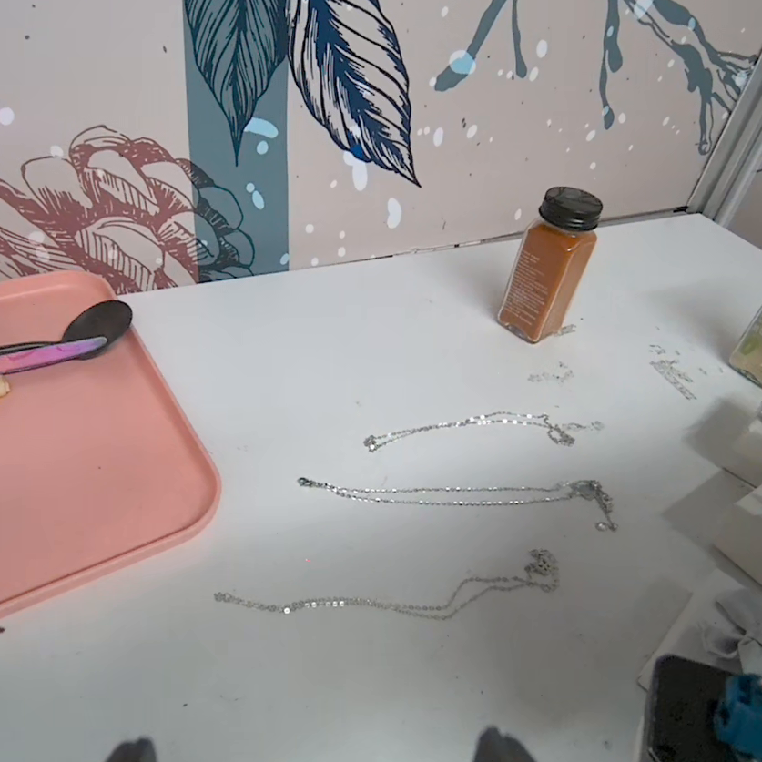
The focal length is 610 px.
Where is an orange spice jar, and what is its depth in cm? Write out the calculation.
Position in the image: (556, 248)
Edge pixels: (519, 251), (581, 276)
Size in pixels = sqrt((581 - 519)**2 + (276 - 251)**2) = 67 px
True size ~ 4.9 cm
Distance from the camera = focal length * true size / size in pixels = 610 * 4.9 / 67 = 44.6 cm
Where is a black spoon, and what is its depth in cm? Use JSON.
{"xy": [107, 320], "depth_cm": 43.5}
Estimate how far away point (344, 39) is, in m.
0.491
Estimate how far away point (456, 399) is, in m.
0.444
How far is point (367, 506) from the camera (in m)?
0.364
